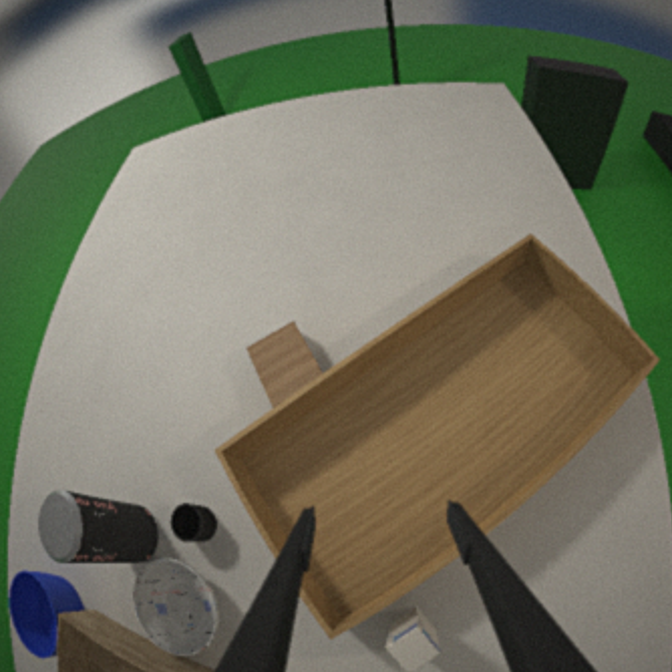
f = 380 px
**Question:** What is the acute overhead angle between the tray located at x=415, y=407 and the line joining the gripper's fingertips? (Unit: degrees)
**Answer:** ~33°.

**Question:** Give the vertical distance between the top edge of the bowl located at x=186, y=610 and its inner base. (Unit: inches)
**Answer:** ~0.9 inches.

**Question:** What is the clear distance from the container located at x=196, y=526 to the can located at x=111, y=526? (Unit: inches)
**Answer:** ~1.4 inches.

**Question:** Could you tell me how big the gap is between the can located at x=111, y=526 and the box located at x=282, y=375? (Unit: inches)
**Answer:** ~7.2 inches.

